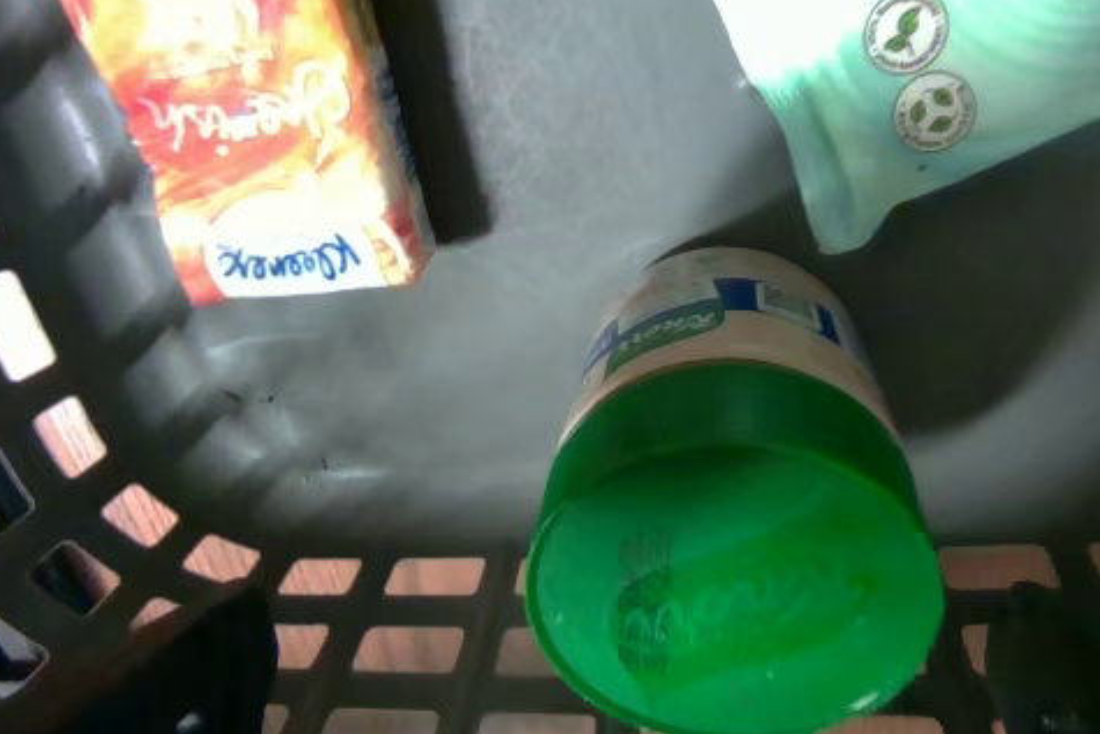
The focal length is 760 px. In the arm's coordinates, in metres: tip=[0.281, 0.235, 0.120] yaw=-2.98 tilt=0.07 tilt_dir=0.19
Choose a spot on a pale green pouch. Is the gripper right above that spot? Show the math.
Pale green pouch: at (934, 52)
Spot straight below the gripper: (626, 519)
Offset right in the picture ≈ 0.052 m
Offset up in the picture ≈ 0.062 m
Picture right, in the arm's axes = (cos(yaw), sin(yaw)) = (cos(-2.98), sin(-2.98)) = (-0.987, -0.161)
Picture up, in the arm's axes = (-sin(yaw), cos(yaw)) = (0.161, -0.987)
Move = offset right × picture right + offset up × picture up = 0.052 × (-0.987, -0.161) + 0.062 × (0.161, -0.987) = (-0.041, -0.070) m
New position = tip + move = (0.281, 0.235) + (-0.041, -0.070) = (0.240, 0.165) m
Length of the move = √((-0.041)² + (-0.070)²) = 0.081 m
Lined up (within 0.02 m)? 0.081 ≥ 0.02, so no
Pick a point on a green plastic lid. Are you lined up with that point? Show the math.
Green plastic lid: at (735, 586)
Spot straight below the gripper: (626, 519)
Offset right in the picture ≈ 0.017 m
Offset up in the picture ≈ -0.012 m
Picture right, in the arm's axes = (cos(yaw), sin(yaw)) = (cos(-2.98), sin(-2.98)) = (-0.987, -0.161)
Picture up, in the arm's axes = (-sin(yaw), cos(yaw)) = (0.161, -0.987)
Move = offset right × picture right + offset up × picture up = 0.017 × (-0.987, -0.161) + (-0.012) × (0.161, -0.987) = (-0.019, 0.009) m
New position = tip + move = (0.281, 0.235) + (-0.019, 0.009) = (0.262, 0.244) m
Length of the move = √((-0.019)² + 0.009²) = 0.021 m
Lined up (within 0.02 m)? 0.021 ≥ 0.02, so no
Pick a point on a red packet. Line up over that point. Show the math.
Red packet: at (225, 24)
Spot straight below the gripper: (626, 519)
Offset right in the picture ≈ -0.078 m
Offset up in the picture ≈ 0.066 m
Picture right, in the arm's axes = (cos(yaw), sin(yaw)) = (cos(-2.98), sin(-2.98)) = (-0.987, -0.161)
Picture up, in the arm's axes = (-sin(yaw), cos(yaw)) = (0.161, -0.987)
Move = offset right × picture right + offset up × picture up = -0.078 × (-0.987, -0.161) + 0.066 × (0.161, -0.987) = (0.088, -0.053) m
New position = tip + move = (0.281, 0.235) + (0.088, -0.053) = (0.369, 0.182) m
Length of the move = √(0.088² + (-0.053)²) = 0.103 m
Lined up before moving (within 0.02 m)? 0.103 ≥ 0.02, so no
